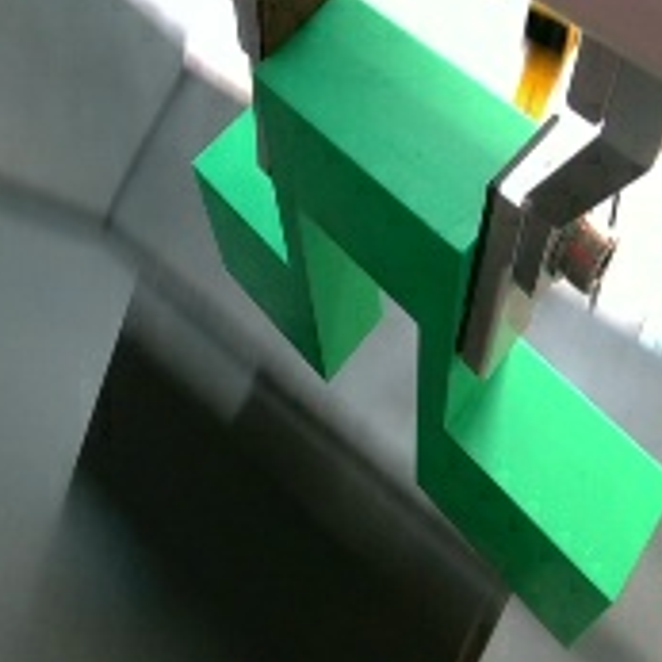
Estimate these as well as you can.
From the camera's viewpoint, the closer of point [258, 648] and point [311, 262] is point [258, 648].
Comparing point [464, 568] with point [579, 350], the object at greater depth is point [579, 350].
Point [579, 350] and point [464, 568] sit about 332 mm from each other.
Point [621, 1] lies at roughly 64 mm from the camera.
